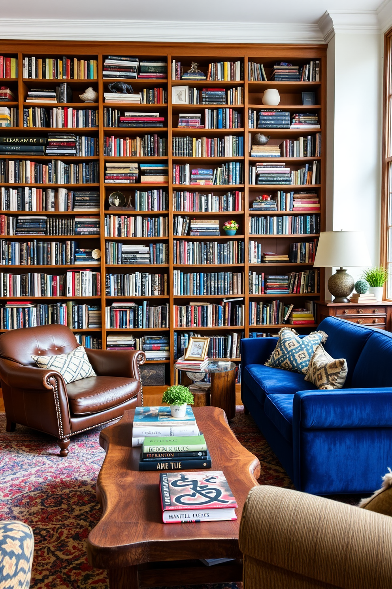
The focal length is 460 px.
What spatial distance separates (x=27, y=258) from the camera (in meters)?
4.50

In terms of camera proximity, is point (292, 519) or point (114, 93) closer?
point (292, 519)

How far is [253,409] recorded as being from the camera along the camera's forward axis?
11.3 ft

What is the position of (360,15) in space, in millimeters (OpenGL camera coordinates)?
(1513, 2556, -4219)

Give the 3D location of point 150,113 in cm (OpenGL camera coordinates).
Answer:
(-45, 177, -449)

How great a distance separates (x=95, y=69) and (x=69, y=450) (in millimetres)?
3442

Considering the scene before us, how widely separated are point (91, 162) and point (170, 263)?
1.27 meters

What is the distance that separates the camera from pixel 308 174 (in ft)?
15.1

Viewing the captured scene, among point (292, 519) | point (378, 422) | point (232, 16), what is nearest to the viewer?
point (292, 519)

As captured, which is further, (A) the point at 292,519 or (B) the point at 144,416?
(B) the point at 144,416

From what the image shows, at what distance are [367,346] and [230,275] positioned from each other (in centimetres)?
202

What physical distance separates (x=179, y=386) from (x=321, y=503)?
148 cm

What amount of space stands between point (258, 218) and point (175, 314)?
4.13 ft

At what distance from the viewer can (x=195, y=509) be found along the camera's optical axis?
147 cm

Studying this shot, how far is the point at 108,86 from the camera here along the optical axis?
173 inches

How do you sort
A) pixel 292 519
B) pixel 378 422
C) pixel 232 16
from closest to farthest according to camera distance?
pixel 292 519
pixel 378 422
pixel 232 16

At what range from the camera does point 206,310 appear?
4.59 meters

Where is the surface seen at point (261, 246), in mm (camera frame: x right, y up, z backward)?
(670, 495, -4742)

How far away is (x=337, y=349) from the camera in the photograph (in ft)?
10.5

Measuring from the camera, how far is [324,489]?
7.32ft

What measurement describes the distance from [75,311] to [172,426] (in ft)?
8.87

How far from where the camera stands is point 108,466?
189 centimetres
